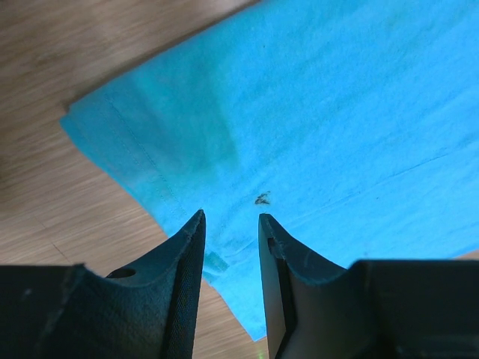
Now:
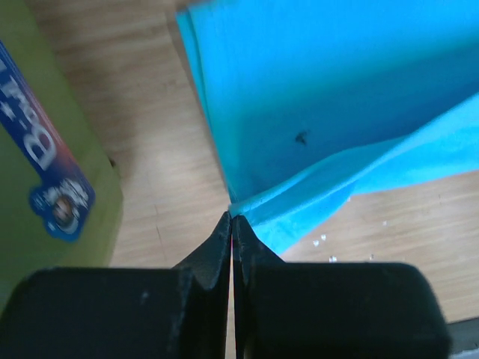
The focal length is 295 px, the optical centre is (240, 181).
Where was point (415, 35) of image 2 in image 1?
out of view
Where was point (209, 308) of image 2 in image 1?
on the gripper
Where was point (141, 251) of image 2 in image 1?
hidden
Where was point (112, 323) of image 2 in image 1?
on the gripper
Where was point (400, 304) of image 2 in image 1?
on the gripper
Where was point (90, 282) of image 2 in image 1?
on the gripper
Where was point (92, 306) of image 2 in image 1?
on the gripper
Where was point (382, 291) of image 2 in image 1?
on the gripper
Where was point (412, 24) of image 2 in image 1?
out of view
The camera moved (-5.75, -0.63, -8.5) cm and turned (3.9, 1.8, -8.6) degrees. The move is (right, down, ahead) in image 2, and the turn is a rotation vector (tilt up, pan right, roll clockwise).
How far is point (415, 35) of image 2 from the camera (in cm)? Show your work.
Match in image 1: out of view, so can't triangulate
Estimated depth: about 19.6 cm
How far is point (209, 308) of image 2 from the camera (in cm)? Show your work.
Match in image 1: it moves with the camera, so can't triangulate
Estimated depth: about 5.1 cm
